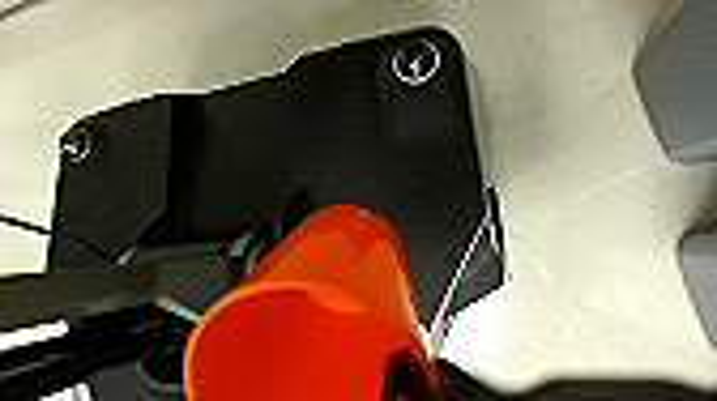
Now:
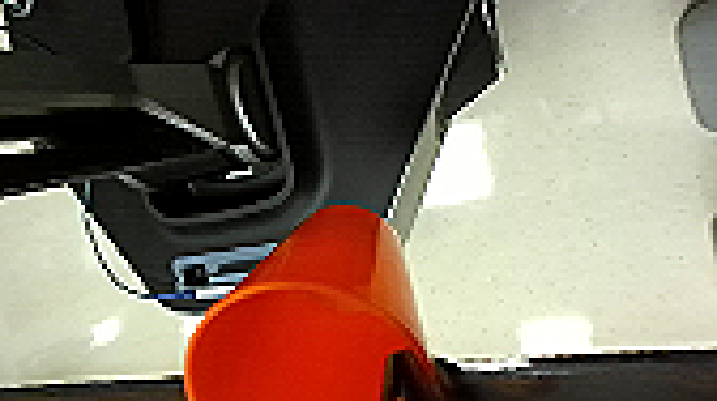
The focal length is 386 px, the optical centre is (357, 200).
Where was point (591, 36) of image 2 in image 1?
[593, 243]
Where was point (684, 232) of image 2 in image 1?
out of view
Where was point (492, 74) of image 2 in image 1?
[499, 283]
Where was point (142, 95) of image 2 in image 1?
[160, 292]
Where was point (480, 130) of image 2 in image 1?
[485, 316]
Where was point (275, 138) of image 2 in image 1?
hidden
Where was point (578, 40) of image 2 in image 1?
[581, 245]
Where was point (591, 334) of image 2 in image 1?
out of view
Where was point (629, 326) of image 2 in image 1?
out of view
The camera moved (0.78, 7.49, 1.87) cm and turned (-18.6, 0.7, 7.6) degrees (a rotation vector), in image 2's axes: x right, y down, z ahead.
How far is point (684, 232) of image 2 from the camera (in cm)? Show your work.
In image 1: out of view, so can't triangulate
Estimated depth ≈ 64.7 cm
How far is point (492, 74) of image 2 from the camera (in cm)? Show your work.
In image 1: (499, 283)
Lens distortion: small
Corrected for the turn = (499, 283) rotated by (18.6, -0.7, -7.6) degrees = (494, 138)
Parallax in y = 138 − 74 = 64 px
Pixels from centre = 138 − 200 = -62 px
Depth = (focal length × move down − pixels from centre × move ahead) ÷ parallax = (386 × 7.49 − (-62) × 1.87) ÷ 64 = (2891.14 − (-115.94)) ÷ 64 = 3007.08 ÷ 64 = 47.0 cm
